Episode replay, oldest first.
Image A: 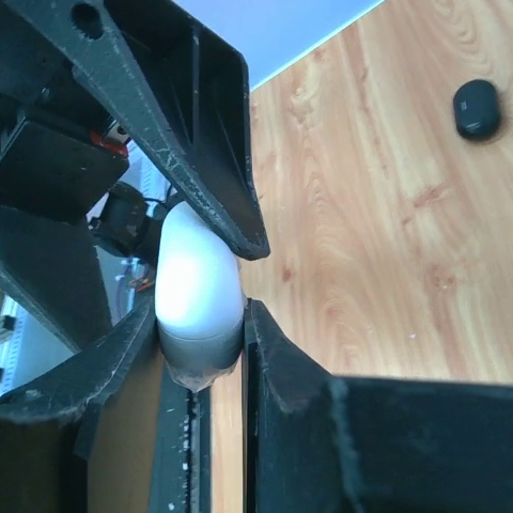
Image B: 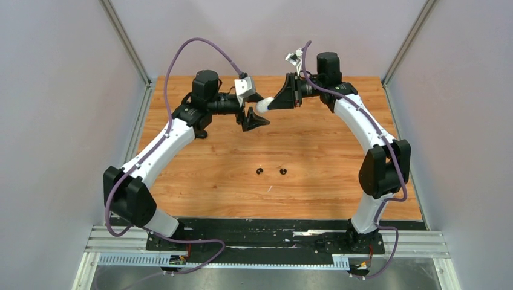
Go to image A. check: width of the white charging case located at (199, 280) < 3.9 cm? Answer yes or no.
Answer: Yes.
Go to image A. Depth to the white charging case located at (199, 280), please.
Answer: Around 12.0 cm.
